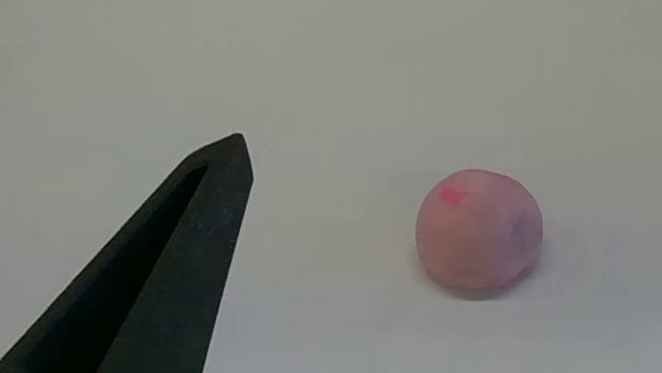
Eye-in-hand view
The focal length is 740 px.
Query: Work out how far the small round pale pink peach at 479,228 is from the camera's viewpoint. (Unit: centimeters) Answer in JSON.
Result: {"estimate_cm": 31.3}
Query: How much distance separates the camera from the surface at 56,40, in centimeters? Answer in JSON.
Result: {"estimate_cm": 61.4}
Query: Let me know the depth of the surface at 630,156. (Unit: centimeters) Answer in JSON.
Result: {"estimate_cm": 40.6}
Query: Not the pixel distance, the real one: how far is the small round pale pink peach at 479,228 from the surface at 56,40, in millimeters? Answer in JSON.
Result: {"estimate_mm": 426}
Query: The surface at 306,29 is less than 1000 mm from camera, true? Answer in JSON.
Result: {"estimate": true}
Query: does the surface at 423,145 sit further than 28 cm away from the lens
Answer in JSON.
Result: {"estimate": true}
